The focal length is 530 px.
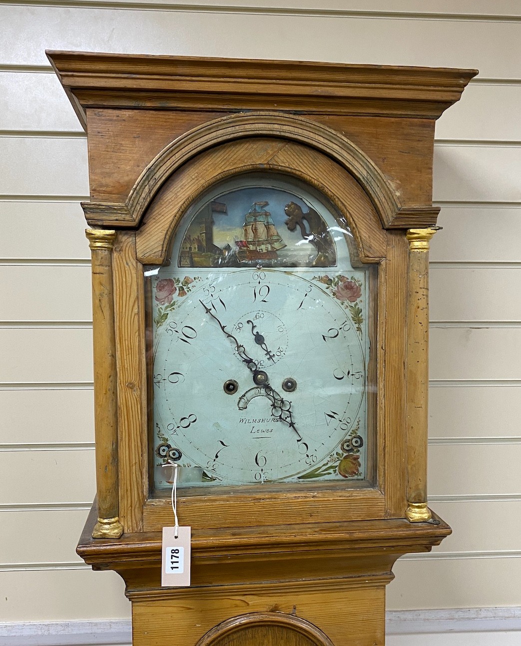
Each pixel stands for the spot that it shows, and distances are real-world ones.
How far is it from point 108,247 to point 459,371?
1.05 meters

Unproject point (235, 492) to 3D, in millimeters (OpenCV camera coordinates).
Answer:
(-48, 326, 1014)

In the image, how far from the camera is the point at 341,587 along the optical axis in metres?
1.08

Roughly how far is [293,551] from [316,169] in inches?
28.5

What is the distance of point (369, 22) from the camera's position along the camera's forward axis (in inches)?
56.7

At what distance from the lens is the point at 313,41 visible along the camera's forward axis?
1431 millimetres

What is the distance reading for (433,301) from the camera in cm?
150

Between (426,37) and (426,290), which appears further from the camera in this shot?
(426,37)

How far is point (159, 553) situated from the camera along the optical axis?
970mm

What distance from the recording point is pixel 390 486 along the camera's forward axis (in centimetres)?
103

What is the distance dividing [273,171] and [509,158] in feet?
2.82

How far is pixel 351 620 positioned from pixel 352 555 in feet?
0.58

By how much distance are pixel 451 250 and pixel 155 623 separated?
1.19 m

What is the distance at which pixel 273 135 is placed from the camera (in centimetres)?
96

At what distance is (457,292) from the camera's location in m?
1.50

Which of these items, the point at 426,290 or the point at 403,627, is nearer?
the point at 426,290

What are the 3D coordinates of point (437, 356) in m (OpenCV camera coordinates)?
(0.50, 0.09, 1.51)

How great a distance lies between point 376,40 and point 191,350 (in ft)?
3.39

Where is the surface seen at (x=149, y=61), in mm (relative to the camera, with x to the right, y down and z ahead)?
(-189, -446, 899)

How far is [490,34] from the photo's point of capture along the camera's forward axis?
1.47 meters
